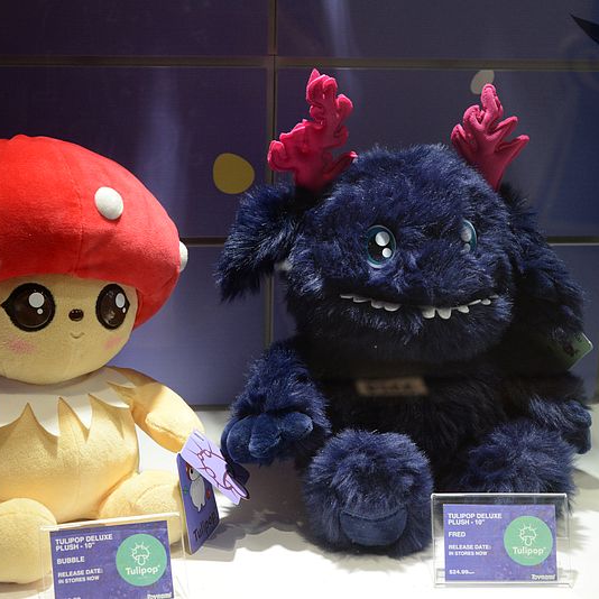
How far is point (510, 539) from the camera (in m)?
0.737
